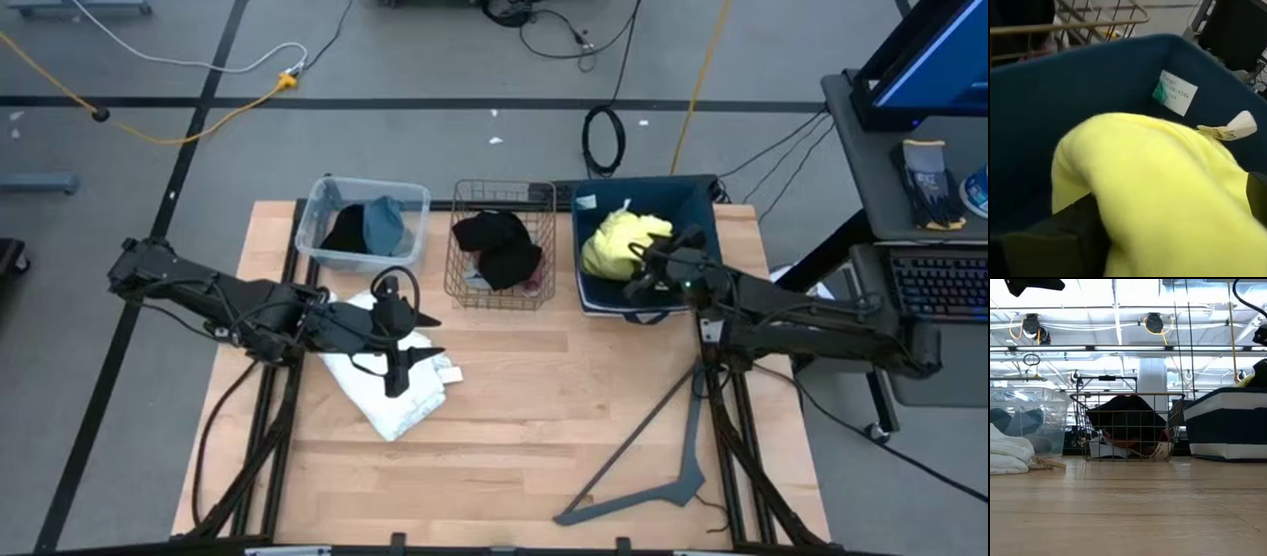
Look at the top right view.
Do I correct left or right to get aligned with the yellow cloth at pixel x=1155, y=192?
left

